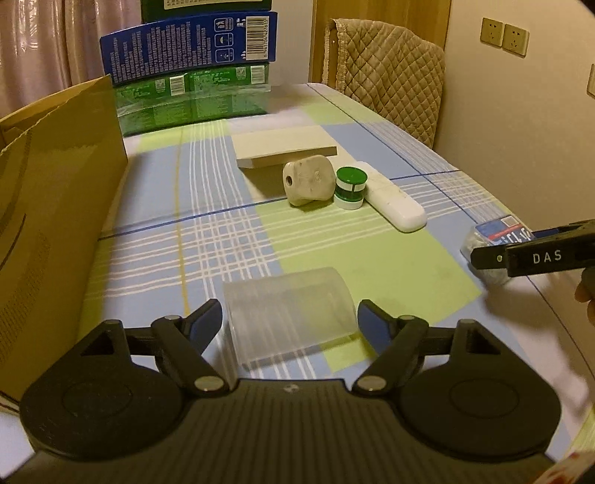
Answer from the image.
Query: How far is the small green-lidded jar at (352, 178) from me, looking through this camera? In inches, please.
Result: The camera is 10.0 in from the small green-lidded jar at (352, 178).
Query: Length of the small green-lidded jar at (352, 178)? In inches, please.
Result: It comes to about 1.7 in.
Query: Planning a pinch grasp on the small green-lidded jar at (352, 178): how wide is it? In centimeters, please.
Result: About 2.7 cm, judging by the image.
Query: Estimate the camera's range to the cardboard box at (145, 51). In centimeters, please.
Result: The camera is 30.6 cm from the cardboard box at (145, 51).
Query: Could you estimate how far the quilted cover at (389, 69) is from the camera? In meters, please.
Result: Close to 0.614 m.
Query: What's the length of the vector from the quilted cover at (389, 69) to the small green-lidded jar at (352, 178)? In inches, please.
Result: That's roughly 22.4 in.
